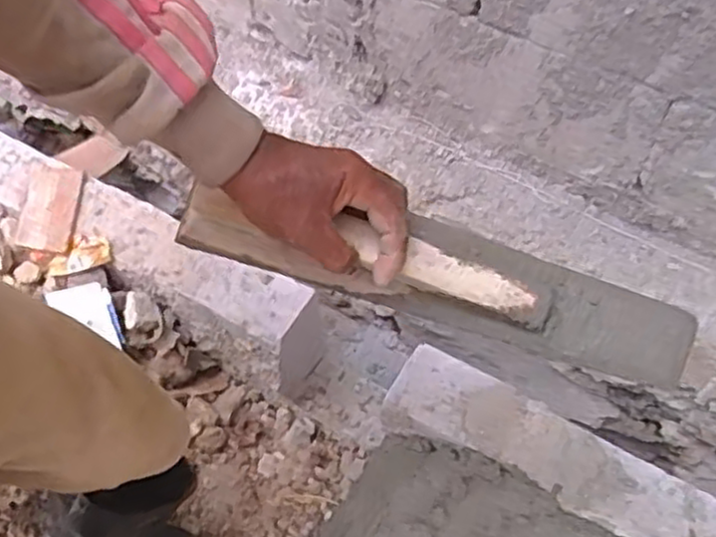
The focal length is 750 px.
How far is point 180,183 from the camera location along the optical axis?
139.7 centimetres

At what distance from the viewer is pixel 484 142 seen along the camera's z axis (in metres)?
1.07

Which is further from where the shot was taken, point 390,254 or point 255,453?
point 255,453

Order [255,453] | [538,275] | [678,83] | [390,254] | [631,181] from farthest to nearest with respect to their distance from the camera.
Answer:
[255,453] > [631,181] > [678,83] > [538,275] > [390,254]

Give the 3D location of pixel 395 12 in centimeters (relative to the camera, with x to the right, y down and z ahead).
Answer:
(4.8, -32.1, 95.5)

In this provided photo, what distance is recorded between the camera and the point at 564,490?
87.7 cm

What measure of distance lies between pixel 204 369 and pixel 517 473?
49.4 cm

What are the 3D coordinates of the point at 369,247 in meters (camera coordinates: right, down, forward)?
(0.008, -0.014, 0.521)

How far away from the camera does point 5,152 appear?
1.15 metres

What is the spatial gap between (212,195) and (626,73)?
539mm

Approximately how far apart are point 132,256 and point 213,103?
64.5 centimetres

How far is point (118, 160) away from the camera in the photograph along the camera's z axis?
1.44 meters

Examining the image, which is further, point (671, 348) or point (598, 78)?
point (598, 78)

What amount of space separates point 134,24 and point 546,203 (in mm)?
755

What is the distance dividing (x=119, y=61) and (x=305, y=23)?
0.68m

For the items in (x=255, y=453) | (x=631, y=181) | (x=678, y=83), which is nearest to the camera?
(x=678, y=83)

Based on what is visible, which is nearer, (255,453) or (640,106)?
(640,106)

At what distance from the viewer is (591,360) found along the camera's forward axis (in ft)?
1.84

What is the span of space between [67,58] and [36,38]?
18 mm

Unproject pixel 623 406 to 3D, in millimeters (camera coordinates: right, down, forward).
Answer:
(442, 230, 1233)

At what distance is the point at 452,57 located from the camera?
0.97m

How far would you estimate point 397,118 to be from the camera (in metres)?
1.12

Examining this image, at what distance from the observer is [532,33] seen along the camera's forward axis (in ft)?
2.87
